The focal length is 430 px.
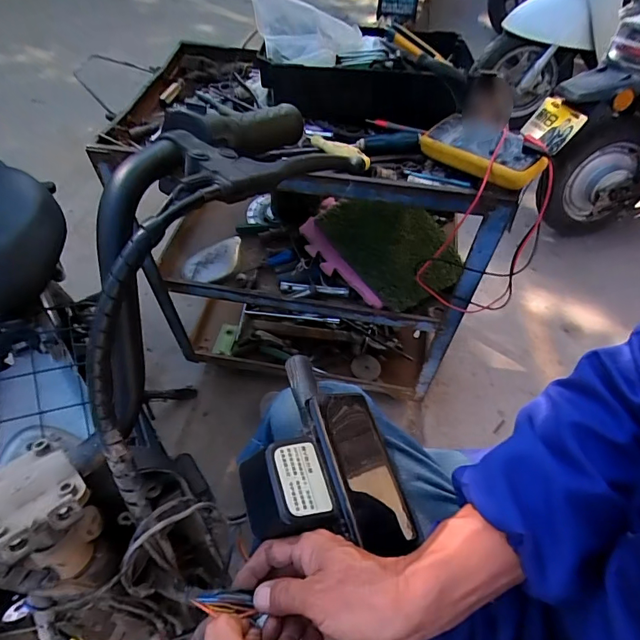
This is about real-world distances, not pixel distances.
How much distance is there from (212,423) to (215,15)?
196.3cm

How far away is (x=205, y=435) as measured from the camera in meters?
1.10

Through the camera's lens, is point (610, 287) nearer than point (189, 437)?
No

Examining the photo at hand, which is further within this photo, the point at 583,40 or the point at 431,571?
the point at 583,40

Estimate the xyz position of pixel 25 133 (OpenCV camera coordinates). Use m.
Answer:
(-1.056, -0.666, 1.525)

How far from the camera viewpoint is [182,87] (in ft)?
2.46

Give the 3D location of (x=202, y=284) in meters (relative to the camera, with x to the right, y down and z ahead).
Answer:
(-0.238, -0.072, 0.861)

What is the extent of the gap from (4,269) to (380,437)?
541 mm

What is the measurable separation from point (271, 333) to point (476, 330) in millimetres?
610

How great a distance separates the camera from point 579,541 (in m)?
0.30

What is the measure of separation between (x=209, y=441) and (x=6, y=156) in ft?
3.97

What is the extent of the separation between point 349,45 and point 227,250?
44.9cm

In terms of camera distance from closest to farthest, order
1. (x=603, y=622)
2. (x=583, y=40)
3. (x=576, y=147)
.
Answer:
(x=603, y=622), (x=576, y=147), (x=583, y=40)

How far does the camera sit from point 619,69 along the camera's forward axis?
117.4 cm

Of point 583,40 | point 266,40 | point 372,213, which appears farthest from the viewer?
point 583,40

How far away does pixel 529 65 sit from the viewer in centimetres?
166.8

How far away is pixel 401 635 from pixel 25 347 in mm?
691

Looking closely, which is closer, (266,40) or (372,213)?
(266,40)

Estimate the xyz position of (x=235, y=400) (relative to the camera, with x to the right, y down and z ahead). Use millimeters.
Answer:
(-224, 214, 1134)

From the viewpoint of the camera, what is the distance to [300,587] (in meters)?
0.32

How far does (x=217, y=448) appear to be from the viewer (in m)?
1.08

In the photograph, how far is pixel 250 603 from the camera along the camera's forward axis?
1.134ft

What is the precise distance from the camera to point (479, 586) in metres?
0.31
